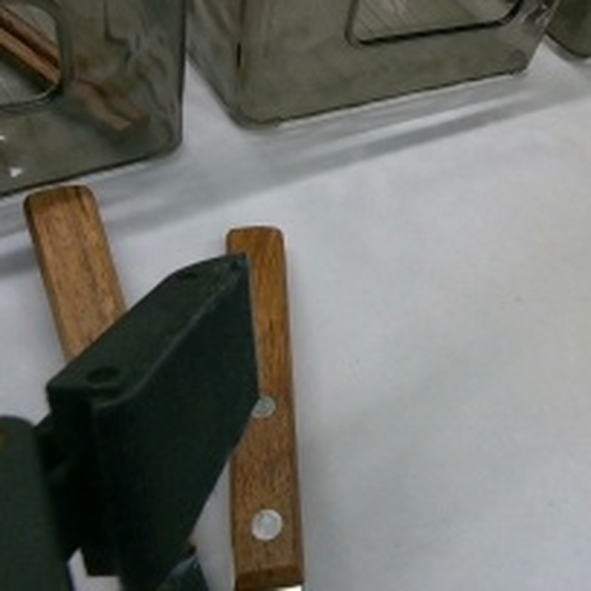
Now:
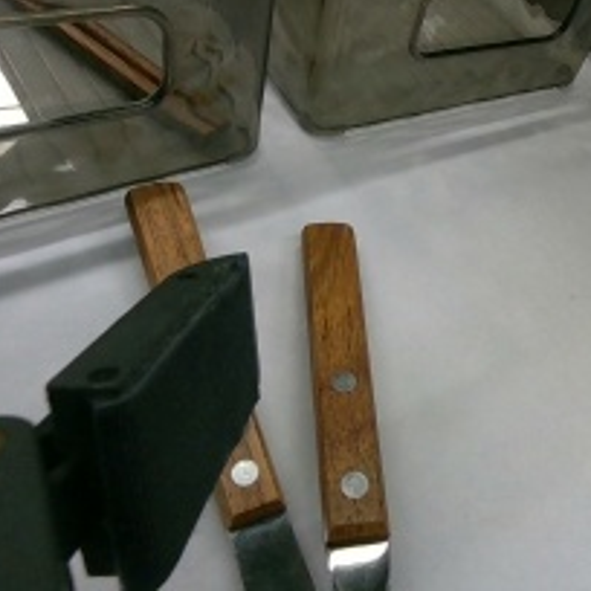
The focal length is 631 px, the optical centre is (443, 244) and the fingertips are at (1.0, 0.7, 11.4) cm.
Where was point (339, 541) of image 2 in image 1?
[247, 588]
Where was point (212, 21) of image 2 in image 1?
[125, 5]
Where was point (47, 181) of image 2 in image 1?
out of view
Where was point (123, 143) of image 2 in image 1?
[27, 141]
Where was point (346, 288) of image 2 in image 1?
[269, 300]
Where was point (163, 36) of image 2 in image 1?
[56, 23]
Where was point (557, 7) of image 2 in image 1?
out of view
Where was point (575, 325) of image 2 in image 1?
[520, 331]
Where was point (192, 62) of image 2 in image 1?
[106, 49]
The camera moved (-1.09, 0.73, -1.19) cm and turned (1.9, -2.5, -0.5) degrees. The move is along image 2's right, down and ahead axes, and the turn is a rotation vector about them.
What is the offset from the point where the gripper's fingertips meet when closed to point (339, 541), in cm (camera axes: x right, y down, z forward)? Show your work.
In image 1: (247, 588)
Lens distortion: small
With the camera's turn undone = (247, 588) rotated by (-1.9, 2.5, 0.5) degrees = (270, 609)
Disparity in x = 270 - 339 = -69 px
Pixels from centre = 270 - 443 = -173 px
Depth = (focal length * move right - pixels from centre * move ahead) / disparity = (631 * (-1.09) - (-173) * (-1.19)) / (-69) = (-687.79 - 205.87) / (-69) = -893.66 / (-69) = 13.0 cm
Right of the camera = (x - centre x) * depth / focal length = (339 - 443) * 13.0 / 631 = -2.1 cm
Down from the camera = (y - centre y) * depth / focal length = (541 - 244) * 13.0 / 631 = 6.1 cm
From the fingertips = (right, down, depth) - fingertips = (-2.1, 6.1, 13.0) - (1.0, 0.7, 11.4) = (-3.1, 5.4, 1.6) cm
Between the fingers? no
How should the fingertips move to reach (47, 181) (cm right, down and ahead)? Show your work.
In image 1: out of view, so can't triangulate
Estimated depth ~ 17.1 cm
Right of the camera = (x - centre x) * depth / focal length = (47 - 443) * 17.1 / 631 = -10.7 cm
Down from the camera = (y - centre y) * depth / focal length = (181 - 244) * 17.1 / 631 = -1.7 cm
From the fingertips = (right, down, depth) - fingertips = (-10.7, -1.7, 17.1) - (1.0, 0.7, 11.4) = (-11.7, -2.4, 5.7) cm
Between the fingers? no
